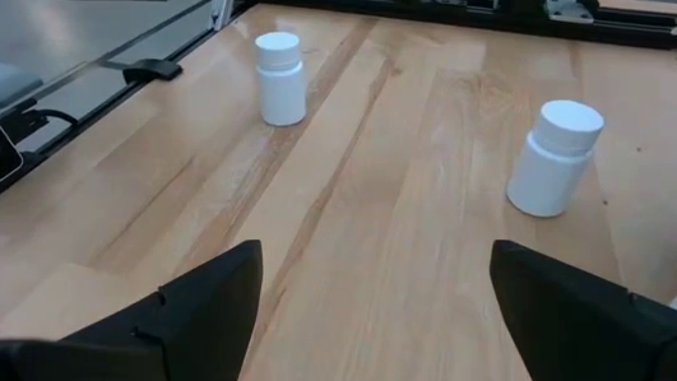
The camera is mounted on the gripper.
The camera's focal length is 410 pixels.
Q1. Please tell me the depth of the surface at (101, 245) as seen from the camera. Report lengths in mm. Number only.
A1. 264

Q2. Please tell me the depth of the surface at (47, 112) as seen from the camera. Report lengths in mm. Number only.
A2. 339

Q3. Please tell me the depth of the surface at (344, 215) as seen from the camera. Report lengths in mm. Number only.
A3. 284

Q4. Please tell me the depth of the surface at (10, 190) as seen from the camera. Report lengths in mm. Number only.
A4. 302

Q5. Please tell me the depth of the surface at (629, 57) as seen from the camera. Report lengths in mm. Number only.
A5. 468

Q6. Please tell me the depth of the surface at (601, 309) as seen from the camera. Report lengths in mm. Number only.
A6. 68

